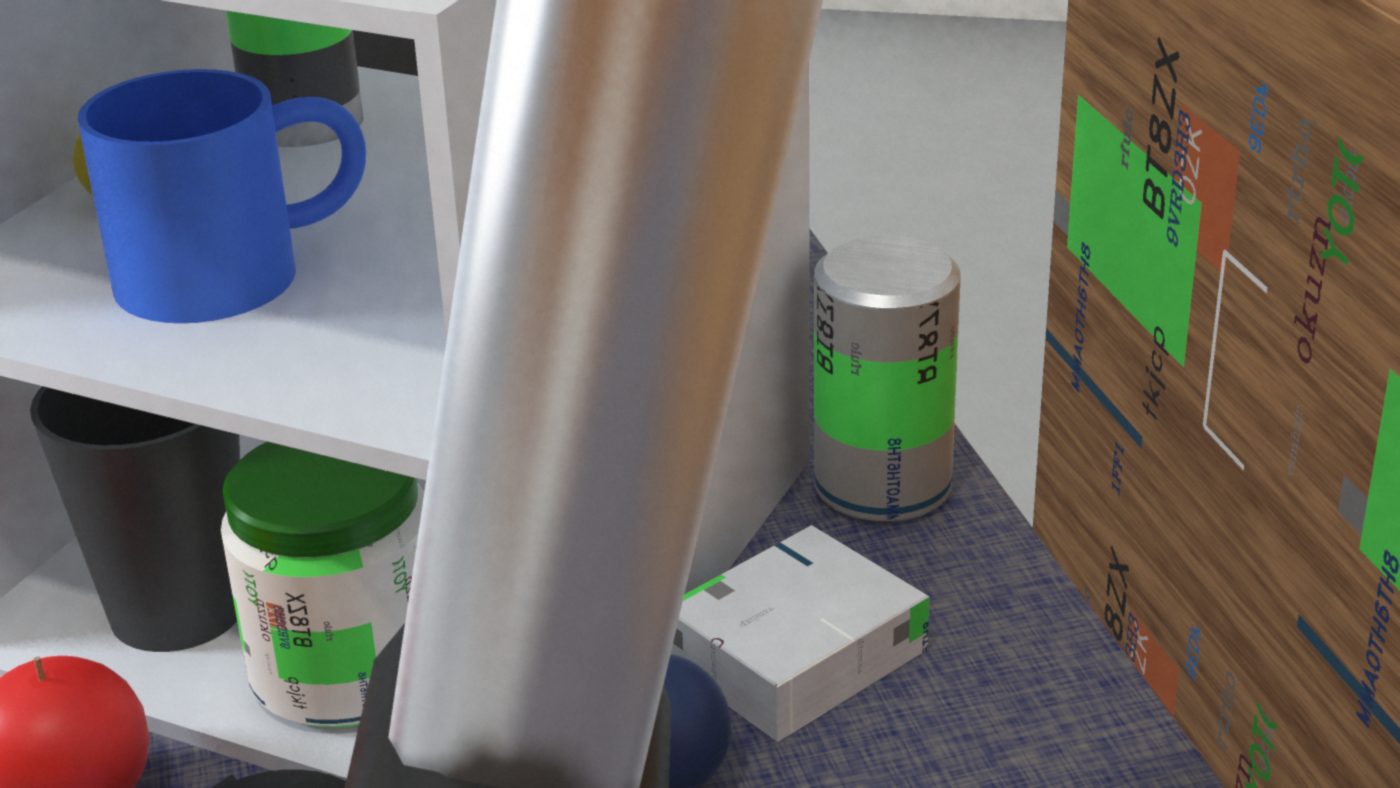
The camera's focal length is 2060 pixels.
Along the camera's depth axis, how much farther is the can at [885, 377] than the mug at [204, 191]?
=> approx. 6.0 in
Along the camera's depth axis, how much farther is the point at [827, 399] than the point at [479, 5]?
=> approx. 12.2 in
Along the camera's depth axis, how much farther is the point at [244, 441] than the point at [98, 566]?
=> approx. 6.5 in
Along the camera's depth axis, how much farther is the point at [47, 586] than the point at [105, 192]?
=> approx. 6.0 in
Estimate the distance between the camera and the cup at [144, 515].
=> approx. 33.1 in
What's the length of the vector from the cup at [144, 515] to the box at [800, 630]?
=> approx. 10.7 in
